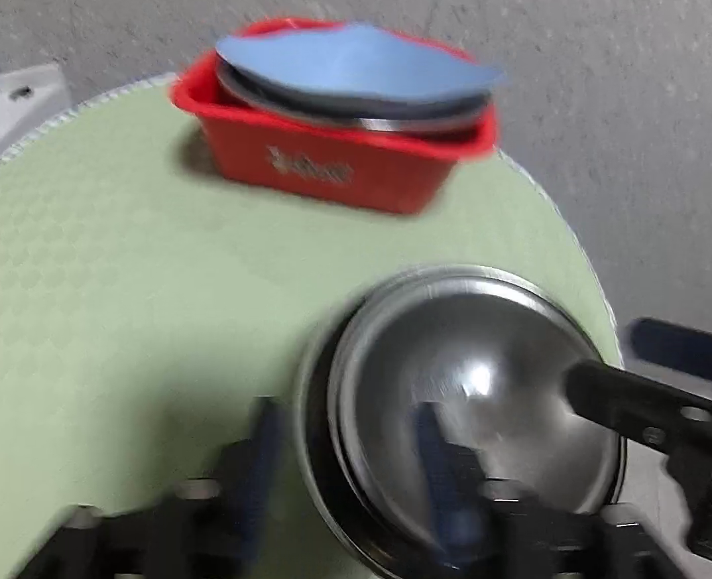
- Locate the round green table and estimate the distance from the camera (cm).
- <79, 308>, 27.8 centimeters
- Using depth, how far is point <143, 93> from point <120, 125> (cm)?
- About 7.8 centimeters
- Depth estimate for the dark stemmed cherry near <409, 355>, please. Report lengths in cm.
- Dark stemmed cherry not found
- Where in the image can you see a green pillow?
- Not visible
